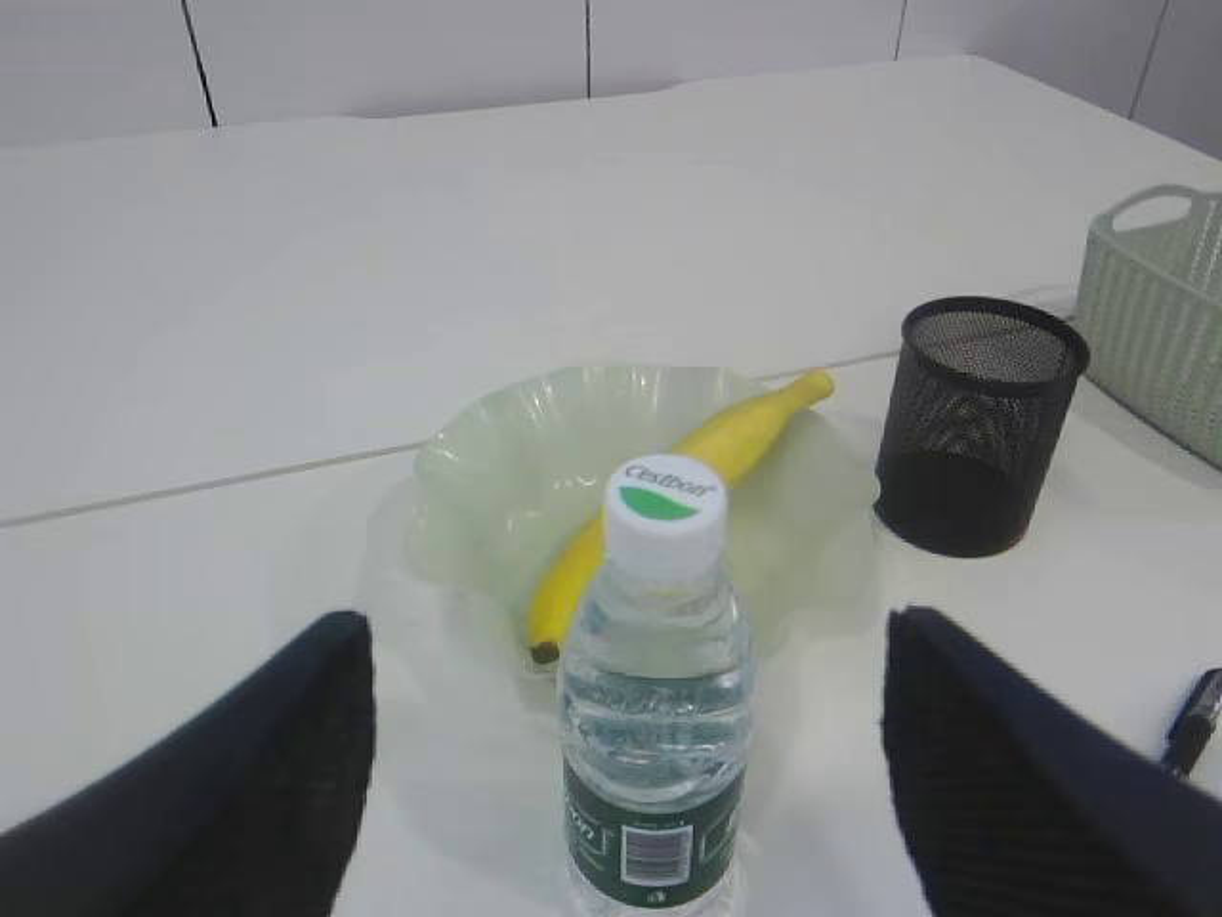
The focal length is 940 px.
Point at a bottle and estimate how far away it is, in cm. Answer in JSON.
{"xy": [655, 663], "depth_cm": 25.3}
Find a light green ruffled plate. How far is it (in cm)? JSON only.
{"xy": [516, 469], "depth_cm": 48.1}
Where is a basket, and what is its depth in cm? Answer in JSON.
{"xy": [1152, 277], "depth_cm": 52.1}
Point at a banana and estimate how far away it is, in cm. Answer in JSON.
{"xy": [736, 438], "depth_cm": 46.0}
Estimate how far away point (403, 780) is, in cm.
37.1
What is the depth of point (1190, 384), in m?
0.518
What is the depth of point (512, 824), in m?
0.355
